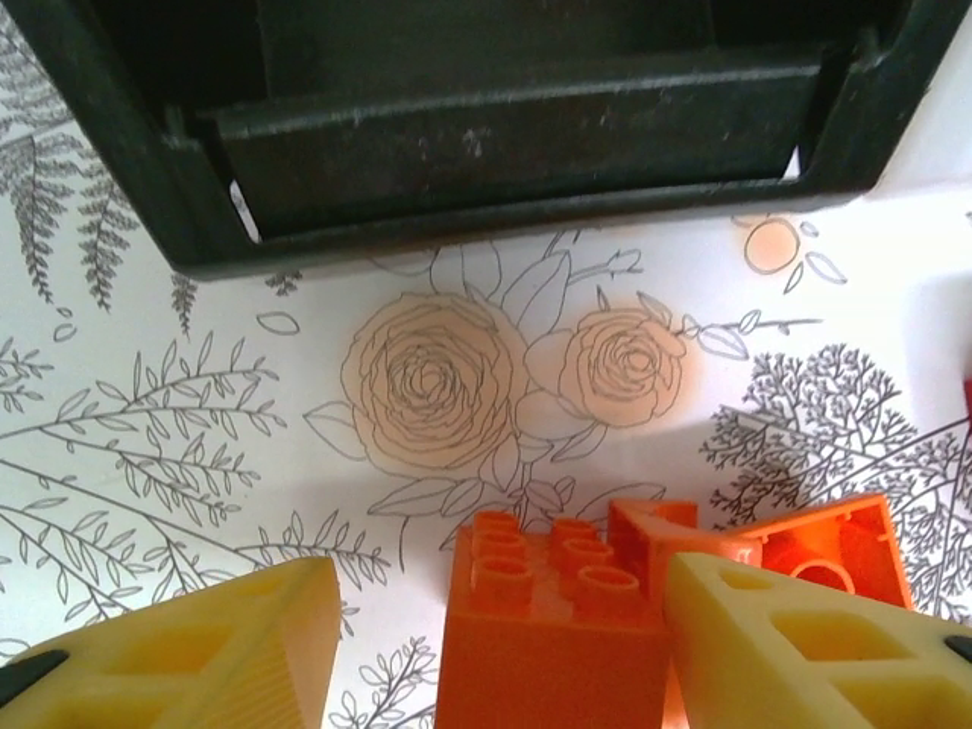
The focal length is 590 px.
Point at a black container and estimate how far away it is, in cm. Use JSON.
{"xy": [517, 152], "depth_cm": 8.9}
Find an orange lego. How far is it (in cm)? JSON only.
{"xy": [555, 638], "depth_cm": 7.9}
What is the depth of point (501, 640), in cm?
7.9
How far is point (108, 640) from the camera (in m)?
0.067
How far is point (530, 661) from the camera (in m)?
0.080
